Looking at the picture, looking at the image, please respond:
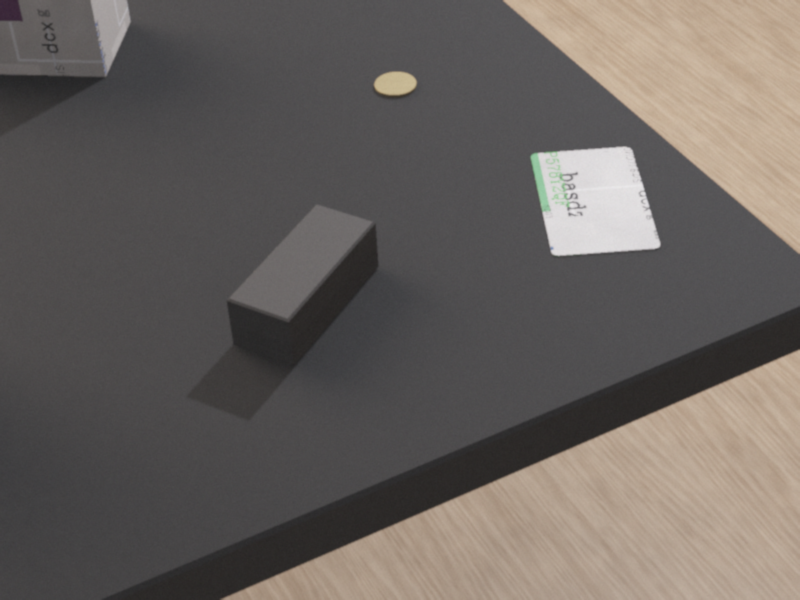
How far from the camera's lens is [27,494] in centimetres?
66.2

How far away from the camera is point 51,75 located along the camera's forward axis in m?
0.910

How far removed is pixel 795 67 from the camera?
2.263 metres

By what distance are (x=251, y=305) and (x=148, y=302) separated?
74 millimetres

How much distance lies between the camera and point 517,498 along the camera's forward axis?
5.450 ft

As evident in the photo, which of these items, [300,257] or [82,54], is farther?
[82,54]

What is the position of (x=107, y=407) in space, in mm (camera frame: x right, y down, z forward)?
(-132, 48, 700)

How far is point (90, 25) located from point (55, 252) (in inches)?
6.47

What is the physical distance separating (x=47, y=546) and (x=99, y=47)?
354 millimetres

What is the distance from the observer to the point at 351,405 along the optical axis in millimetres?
694

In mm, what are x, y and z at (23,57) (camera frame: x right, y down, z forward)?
(-219, -141, 903)

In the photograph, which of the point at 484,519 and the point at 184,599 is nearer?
the point at 184,599

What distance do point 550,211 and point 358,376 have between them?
0.150m

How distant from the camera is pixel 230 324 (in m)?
0.718

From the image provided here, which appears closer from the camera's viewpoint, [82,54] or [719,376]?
[719,376]

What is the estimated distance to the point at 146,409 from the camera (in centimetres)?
69.8

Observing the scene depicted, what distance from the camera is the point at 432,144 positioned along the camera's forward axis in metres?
0.842
